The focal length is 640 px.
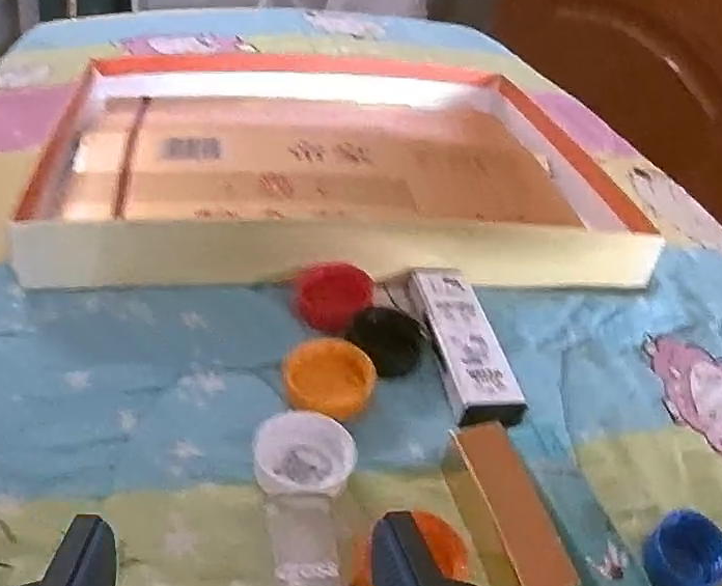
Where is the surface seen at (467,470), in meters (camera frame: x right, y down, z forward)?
(0.033, 0.052, 0.183)

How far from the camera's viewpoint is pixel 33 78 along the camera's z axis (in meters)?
0.455

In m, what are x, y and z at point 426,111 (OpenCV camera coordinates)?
(0.050, -0.130, 0.445)

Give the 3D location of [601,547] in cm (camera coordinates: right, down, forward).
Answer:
(7.5, 7.3, 17.2)

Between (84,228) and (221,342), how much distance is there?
2.75 inches

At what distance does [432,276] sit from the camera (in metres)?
0.269

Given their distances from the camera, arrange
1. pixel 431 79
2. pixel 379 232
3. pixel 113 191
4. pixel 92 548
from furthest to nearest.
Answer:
pixel 431 79 → pixel 113 191 → pixel 379 232 → pixel 92 548

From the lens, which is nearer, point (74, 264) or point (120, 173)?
point (74, 264)

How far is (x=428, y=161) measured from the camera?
0.369 meters

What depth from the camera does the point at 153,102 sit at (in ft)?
1.348

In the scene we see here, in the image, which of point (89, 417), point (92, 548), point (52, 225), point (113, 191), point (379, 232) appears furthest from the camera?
point (113, 191)

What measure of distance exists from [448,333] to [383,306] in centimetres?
2.7

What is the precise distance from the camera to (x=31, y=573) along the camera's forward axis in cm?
14.4

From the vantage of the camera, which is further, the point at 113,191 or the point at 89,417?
the point at 113,191

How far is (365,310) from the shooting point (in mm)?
241

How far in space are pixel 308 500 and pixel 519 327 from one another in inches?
5.06

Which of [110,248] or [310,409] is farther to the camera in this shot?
[110,248]

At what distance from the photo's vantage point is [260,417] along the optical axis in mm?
207

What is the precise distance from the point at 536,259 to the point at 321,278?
0.326 ft

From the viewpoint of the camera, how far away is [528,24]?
1.056 m

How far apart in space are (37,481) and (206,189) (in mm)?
183

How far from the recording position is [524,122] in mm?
425

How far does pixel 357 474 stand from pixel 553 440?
6.8 cm
